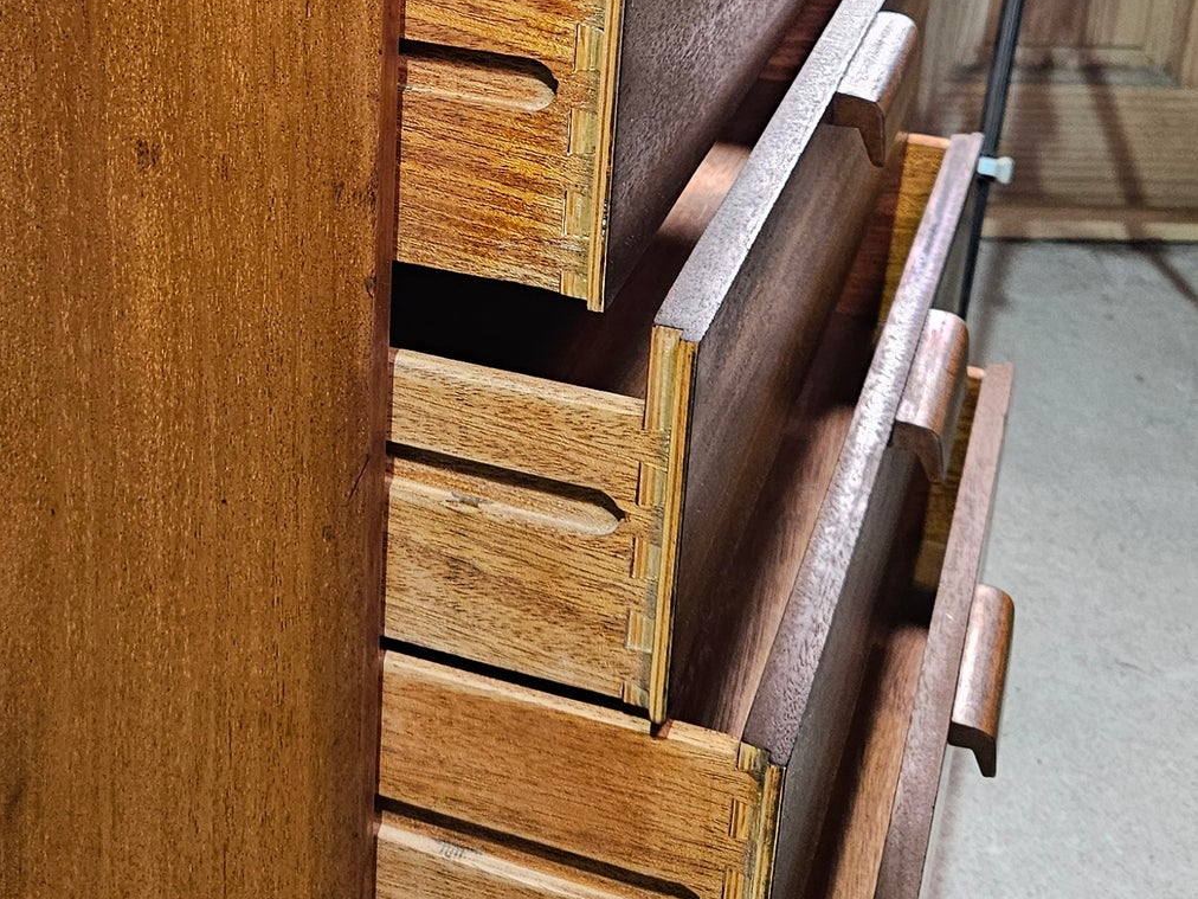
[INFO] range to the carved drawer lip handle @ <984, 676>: 1.42 meters
